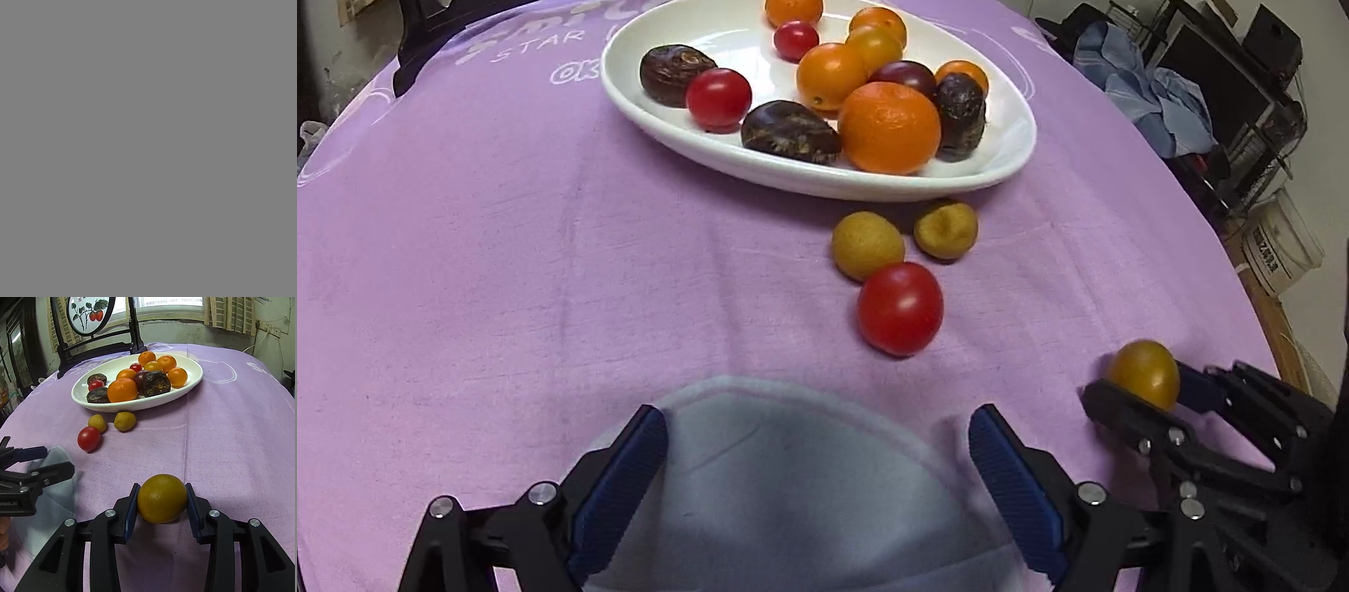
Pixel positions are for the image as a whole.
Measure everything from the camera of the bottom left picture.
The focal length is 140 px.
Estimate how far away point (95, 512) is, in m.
0.116
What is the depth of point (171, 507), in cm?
9.1
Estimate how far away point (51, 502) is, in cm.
12.0
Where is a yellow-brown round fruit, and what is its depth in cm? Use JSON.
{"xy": [162, 498], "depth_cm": 9.1}
